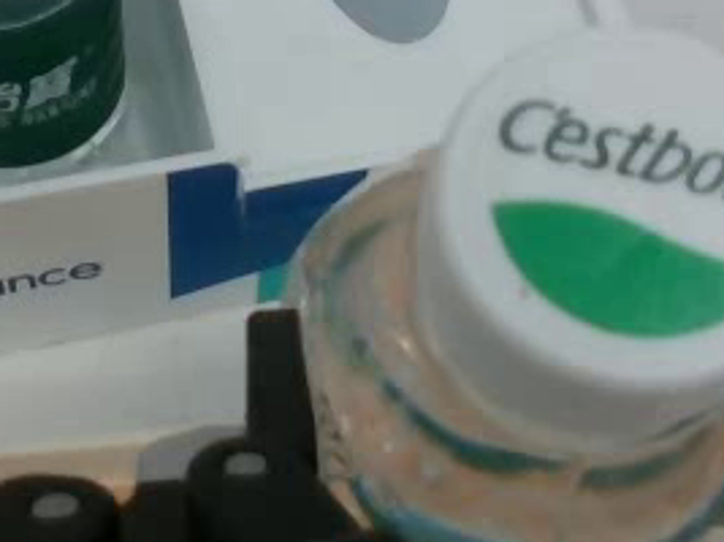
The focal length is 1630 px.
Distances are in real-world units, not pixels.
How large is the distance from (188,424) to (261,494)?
0.946 ft

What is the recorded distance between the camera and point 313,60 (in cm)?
39.9

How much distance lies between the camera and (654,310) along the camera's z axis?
0.461 feet

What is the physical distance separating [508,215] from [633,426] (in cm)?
2.2

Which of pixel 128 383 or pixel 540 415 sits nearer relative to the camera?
pixel 540 415

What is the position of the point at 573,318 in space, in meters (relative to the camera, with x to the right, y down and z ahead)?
(0.018, 0.004, 0.140)

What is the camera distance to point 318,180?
38.7 centimetres

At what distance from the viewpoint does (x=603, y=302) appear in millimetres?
141

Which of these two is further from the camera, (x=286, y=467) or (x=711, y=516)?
(x=711, y=516)

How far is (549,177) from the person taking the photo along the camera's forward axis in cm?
14.6

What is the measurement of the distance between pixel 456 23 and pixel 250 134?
2.45 inches

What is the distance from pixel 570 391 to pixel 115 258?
0.873ft

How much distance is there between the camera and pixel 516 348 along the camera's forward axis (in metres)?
0.140

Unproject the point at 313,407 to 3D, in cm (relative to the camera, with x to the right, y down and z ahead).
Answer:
(-0.5, 1.4, 16.4)

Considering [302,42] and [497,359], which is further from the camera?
[302,42]

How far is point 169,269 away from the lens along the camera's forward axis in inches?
16.06

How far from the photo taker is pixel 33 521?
136mm

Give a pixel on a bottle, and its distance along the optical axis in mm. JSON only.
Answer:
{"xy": [625, 210], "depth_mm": 145}
